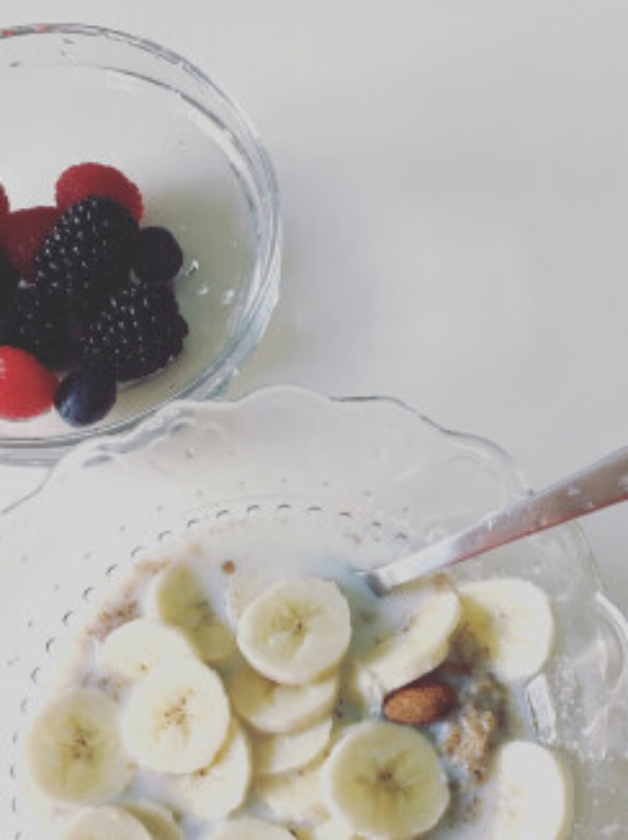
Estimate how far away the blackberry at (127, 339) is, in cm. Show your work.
Edge pixels: (81, 339), (187, 338)
Physical size ≈ 2.7 cm
Size in pixels = √((187 - 81)² + (339 - 338)²) = 106 px
Focal length ≈ 1350 px
Depth = focal length · physical size / size in pixels = 1350 · 2.7 / 106 = 34.4 cm
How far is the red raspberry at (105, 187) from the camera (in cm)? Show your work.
Edge pixels: (55, 184), (142, 198)
Physical size ≈ 2.4 cm
Size in pixels = √((142 - 55)² + (198 - 184)²) = 88 px
Depth = focal length · physical size / size in pixels = 1350 · 2.4 / 88 = 36.8 cm
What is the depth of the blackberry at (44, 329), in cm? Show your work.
Edge pixels: (50, 295), (50, 371)
Physical size ≈ 2.0 cm
Size in pixels = 371 - 295 = 76 px
Depth = focal length · physical size / size in pixels = 1350 · 2.0 / 76 = 35.5 cm
